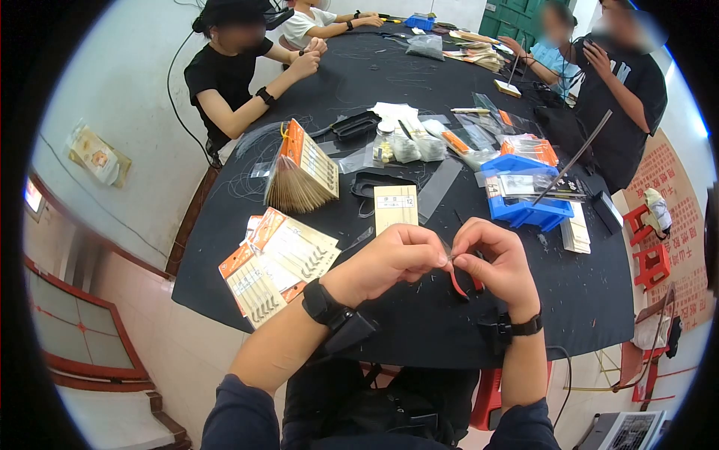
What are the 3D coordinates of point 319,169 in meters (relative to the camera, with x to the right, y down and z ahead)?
(-0.083, -0.109, 0.342)

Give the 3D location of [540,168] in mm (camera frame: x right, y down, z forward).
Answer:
(339, -144, 361)

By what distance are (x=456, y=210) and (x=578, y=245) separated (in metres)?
0.297

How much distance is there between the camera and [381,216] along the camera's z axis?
1.199 feet

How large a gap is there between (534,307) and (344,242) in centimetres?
29.4

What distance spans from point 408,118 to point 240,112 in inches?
16.84

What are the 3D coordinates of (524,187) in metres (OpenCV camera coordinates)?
(0.284, -0.099, 0.358)

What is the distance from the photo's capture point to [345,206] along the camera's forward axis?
39.1cm

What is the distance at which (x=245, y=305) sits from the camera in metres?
0.311

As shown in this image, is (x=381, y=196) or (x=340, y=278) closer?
(x=340, y=278)

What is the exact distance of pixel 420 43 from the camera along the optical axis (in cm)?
68.1

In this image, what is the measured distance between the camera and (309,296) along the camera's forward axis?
0.247 meters

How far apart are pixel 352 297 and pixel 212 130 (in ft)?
2.639

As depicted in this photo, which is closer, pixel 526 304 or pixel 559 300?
pixel 526 304

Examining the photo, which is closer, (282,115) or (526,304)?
(526,304)

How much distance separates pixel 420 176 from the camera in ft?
1.394

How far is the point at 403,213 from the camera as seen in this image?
366 mm

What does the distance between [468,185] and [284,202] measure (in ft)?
1.129

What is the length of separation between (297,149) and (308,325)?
0.756ft

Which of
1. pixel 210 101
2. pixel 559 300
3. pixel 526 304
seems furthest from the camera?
pixel 210 101

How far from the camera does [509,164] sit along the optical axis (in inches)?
14.77

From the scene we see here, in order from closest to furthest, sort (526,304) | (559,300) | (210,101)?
(526,304) → (559,300) → (210,101)

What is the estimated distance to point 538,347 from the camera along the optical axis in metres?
0.233
